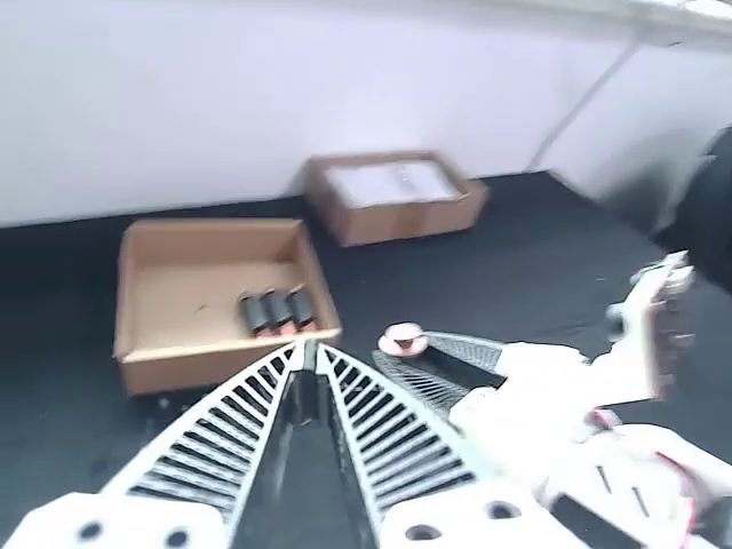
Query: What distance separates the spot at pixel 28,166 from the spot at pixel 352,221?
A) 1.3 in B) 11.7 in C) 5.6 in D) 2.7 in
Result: B
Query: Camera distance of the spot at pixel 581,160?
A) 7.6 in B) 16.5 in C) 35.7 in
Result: C
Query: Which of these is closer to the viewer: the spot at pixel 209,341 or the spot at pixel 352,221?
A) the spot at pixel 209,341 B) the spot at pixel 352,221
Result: A
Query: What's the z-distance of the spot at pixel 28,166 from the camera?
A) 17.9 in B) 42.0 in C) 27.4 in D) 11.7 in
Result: A
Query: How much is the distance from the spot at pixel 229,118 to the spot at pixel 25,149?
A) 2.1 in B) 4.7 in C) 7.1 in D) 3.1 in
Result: C
